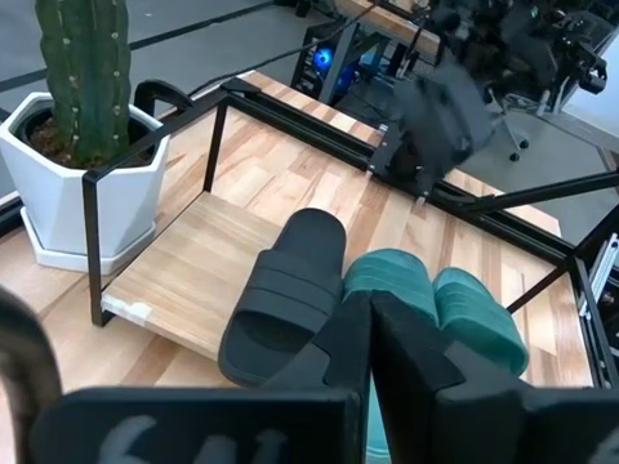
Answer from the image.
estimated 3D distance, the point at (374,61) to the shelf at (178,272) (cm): 324
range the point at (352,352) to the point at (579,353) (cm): 70
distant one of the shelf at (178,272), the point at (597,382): point at (597,382)
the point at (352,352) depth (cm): 7
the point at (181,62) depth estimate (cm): 296
